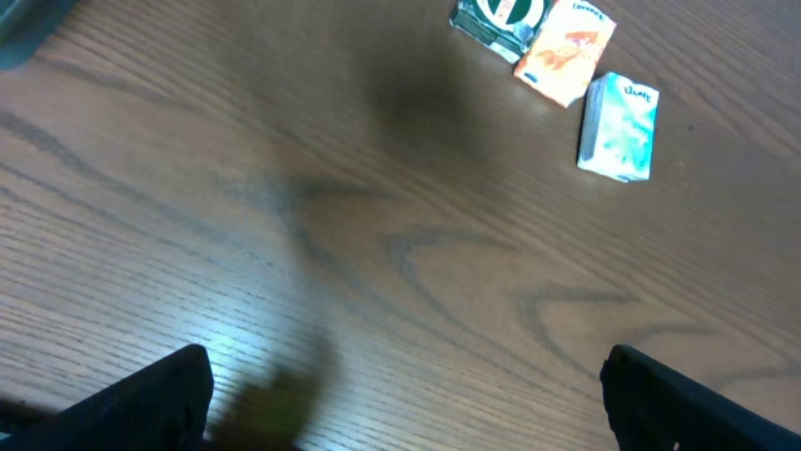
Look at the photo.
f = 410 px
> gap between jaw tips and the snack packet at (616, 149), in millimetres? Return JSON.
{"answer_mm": 283}
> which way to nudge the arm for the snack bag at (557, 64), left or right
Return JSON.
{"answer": "right"}
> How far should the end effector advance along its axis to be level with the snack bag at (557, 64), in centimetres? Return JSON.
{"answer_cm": 25.3}
